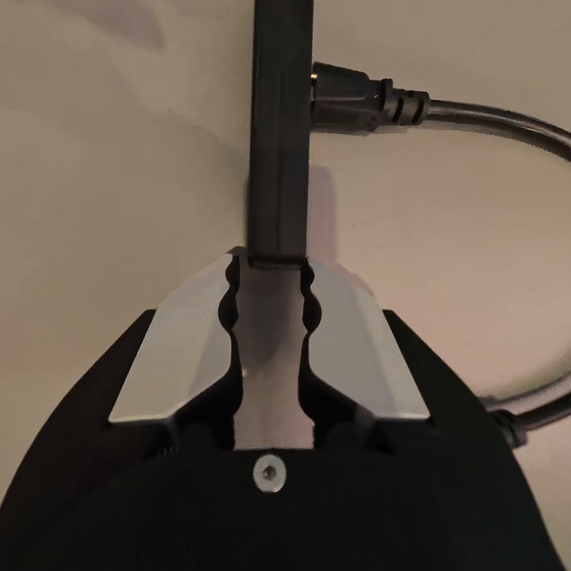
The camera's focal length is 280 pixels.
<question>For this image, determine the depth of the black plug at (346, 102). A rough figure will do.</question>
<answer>roughly 13 centimeters</answer>
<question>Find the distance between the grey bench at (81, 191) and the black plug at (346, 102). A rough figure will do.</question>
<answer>roughly 14 centimeters</answer>
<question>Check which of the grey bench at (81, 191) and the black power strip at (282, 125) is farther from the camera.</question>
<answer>the grey bench</answer>
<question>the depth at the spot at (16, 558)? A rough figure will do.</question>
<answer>roughly 4 centimeters</answer>
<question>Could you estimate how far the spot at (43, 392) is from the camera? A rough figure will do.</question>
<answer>roughly 15 centimeters</answer>
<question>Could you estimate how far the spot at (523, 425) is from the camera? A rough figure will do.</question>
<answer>roughly 16 centimeters</answer>
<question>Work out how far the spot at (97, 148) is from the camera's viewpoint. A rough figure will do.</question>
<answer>roughly 15 centimeters</answer>
